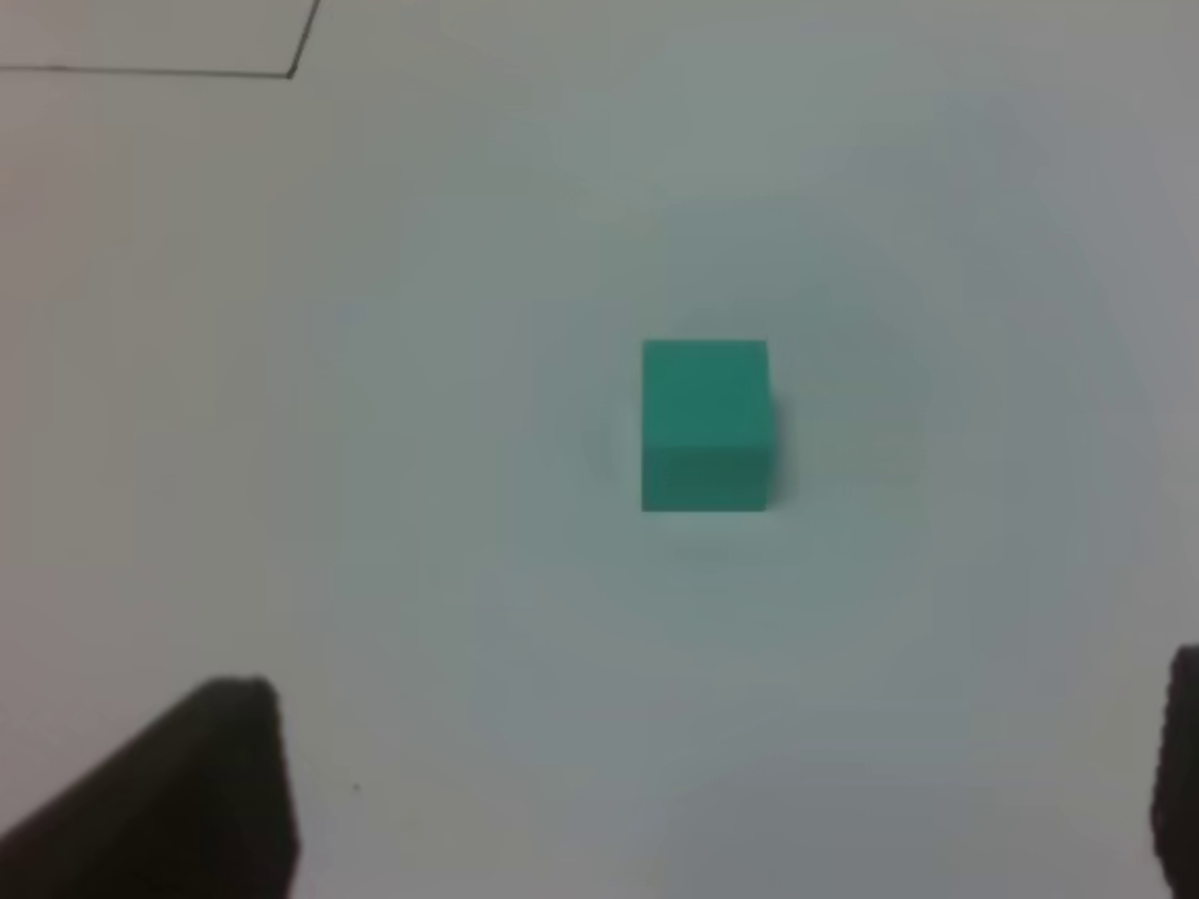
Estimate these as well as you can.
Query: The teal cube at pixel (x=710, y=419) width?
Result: 0.041 m.
